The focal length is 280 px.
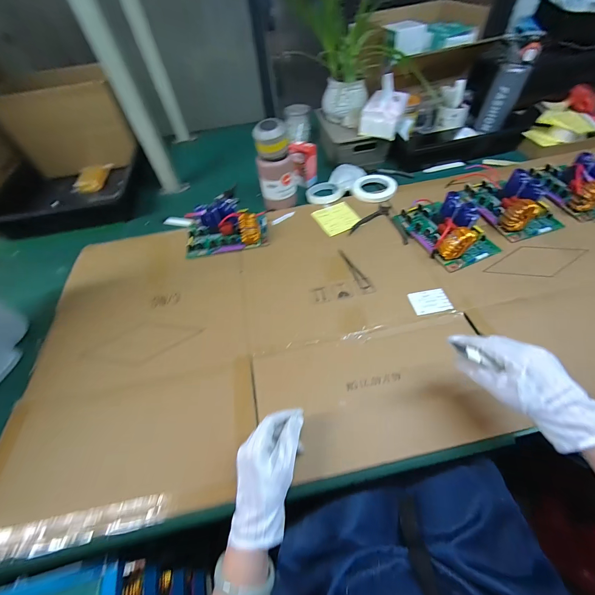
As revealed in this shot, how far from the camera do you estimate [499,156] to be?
0.838 m

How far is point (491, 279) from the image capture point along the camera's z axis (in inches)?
22.04

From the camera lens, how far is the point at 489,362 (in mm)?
347

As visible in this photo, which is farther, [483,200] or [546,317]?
[483,200]

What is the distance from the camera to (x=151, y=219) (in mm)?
787

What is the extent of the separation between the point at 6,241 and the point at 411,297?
1005mm

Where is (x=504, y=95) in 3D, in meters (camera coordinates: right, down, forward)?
(0.544, -0.532, 0.745)

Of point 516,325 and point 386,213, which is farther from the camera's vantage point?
point 386,213

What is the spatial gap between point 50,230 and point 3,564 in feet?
2.392

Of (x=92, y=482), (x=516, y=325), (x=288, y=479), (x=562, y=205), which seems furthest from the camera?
(x=562, y=205)

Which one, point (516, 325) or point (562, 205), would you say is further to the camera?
point (562, 205)

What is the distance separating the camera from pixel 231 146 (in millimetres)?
1003

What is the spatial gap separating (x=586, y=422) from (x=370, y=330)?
0.286m

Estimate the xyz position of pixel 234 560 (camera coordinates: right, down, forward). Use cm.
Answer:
(-7.2, 30.1, 32.3)

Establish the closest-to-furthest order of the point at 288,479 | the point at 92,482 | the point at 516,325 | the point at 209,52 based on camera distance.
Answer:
the point at 288,479
the point at 92,482
the point at 516,325
the point at 209,52

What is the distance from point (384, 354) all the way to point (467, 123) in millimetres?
844

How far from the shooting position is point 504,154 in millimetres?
832

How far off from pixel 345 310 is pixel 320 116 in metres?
0.661

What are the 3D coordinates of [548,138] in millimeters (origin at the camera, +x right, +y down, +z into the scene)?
(709, -448, 799)

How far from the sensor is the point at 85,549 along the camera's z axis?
0.353 metres

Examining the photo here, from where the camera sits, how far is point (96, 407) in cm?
47.0

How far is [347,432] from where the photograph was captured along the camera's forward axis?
41.8cm

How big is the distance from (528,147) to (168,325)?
1.045m
